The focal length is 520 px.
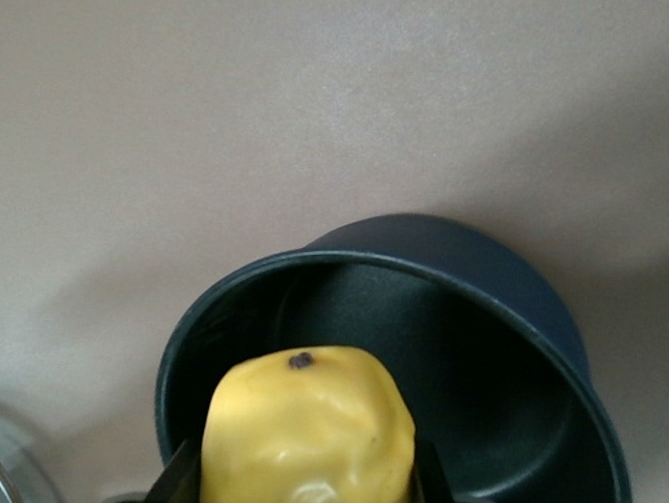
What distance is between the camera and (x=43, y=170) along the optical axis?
0.306 m

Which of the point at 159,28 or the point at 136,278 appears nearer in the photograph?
the point at 159,28

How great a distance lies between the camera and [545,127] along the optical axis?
201 mm

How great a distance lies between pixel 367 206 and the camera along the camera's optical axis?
23.7 centimetres

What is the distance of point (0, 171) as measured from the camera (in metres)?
0.320

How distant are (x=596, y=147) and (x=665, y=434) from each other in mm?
125

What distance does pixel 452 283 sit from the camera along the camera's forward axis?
14.1 cm

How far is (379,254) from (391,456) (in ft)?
0.187

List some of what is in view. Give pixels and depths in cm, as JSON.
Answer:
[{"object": "potato", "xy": [304, 468], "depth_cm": 12.7}, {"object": "pot", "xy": [476, 355], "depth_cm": 22.2}]

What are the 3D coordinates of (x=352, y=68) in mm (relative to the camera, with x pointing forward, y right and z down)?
(224, 8, -78)

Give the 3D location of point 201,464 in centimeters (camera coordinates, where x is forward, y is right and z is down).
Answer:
(13.8, -3.6, 5.8)

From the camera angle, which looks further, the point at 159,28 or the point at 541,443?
the point at 159,28

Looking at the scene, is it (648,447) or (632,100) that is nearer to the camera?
(632,100)

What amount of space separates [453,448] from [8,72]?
313 mm

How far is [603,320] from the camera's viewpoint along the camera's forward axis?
8.23 inches

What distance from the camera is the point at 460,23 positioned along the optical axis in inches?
8.00

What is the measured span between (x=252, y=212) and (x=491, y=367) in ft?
0.444

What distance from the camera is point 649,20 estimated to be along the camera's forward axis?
180 mm
